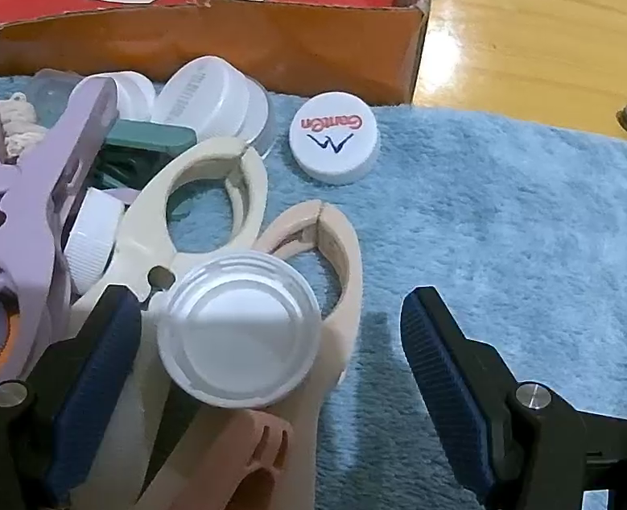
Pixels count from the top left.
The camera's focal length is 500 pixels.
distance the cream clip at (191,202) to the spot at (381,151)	7 cm
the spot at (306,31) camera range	15 cm
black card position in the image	no black card in view
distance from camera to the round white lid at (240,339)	12 cm
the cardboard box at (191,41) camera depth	16 cm
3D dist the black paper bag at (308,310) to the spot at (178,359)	not found
